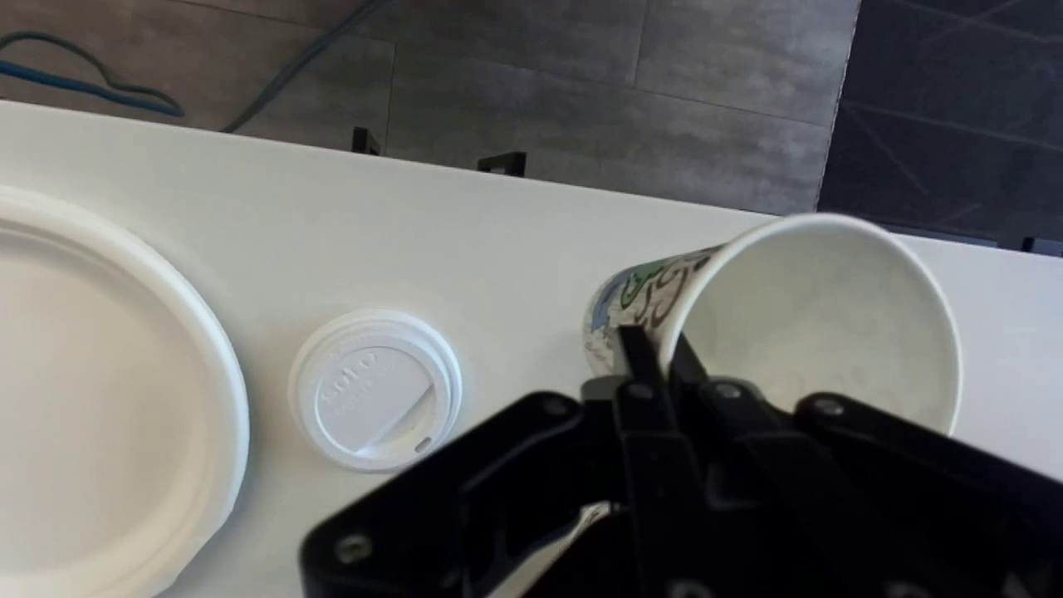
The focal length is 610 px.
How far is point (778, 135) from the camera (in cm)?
124.8
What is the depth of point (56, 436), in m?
0.307
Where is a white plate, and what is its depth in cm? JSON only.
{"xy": [100, 399], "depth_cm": 30.7}
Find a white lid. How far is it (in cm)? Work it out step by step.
Position in the image: (375, 390)
Edges: (301, 430), (450, 349)
Apparent size = √((450 - 301)² + (430 - 349)²) = 170 px
Real size ≈ 8.7 cm
Distance = focal length · real size / apparent size = 610 · 8.7 / 170 = 31.2 cm
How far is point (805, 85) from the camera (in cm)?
124.1
